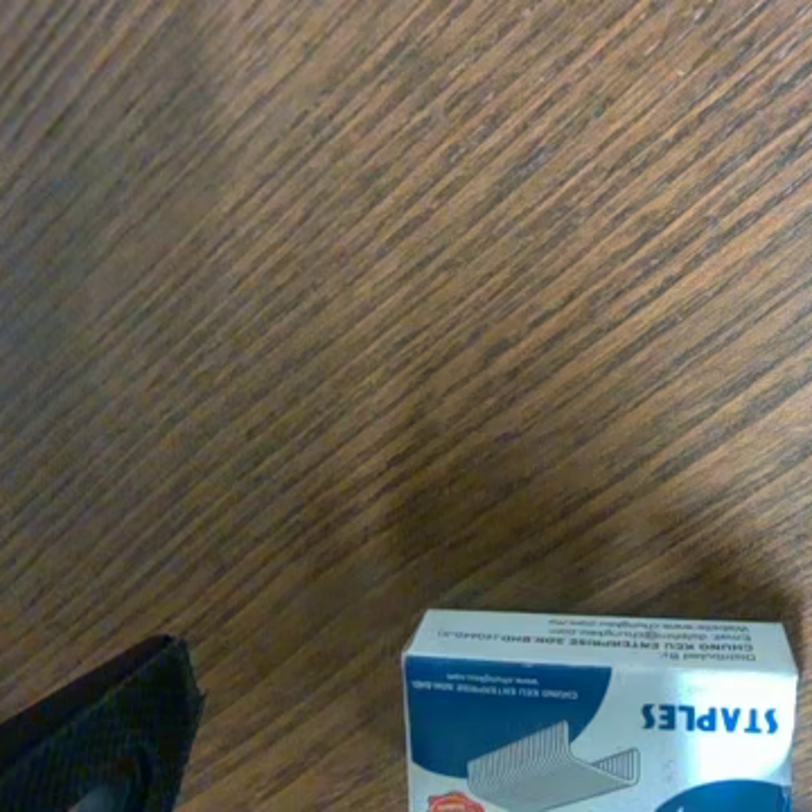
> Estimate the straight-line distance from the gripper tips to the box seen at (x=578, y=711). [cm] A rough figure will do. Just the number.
1
